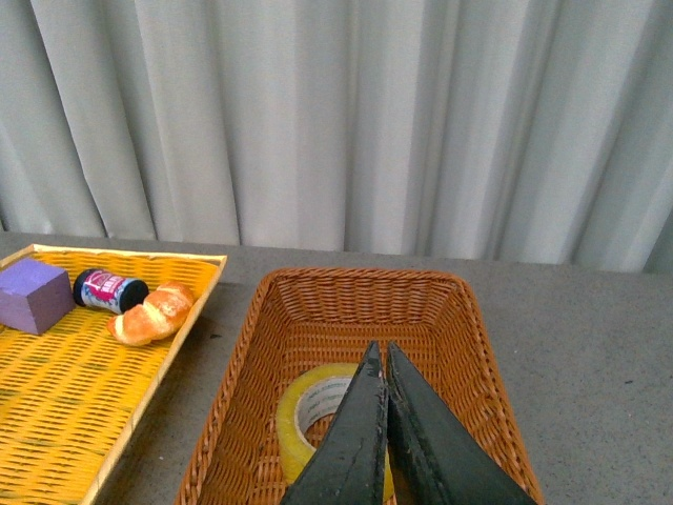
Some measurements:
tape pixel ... (300, 420)
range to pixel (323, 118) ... 57.0cm
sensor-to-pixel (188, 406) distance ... 41.5cm
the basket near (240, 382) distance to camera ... 36.8cm
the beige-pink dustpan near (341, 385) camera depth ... not in the image
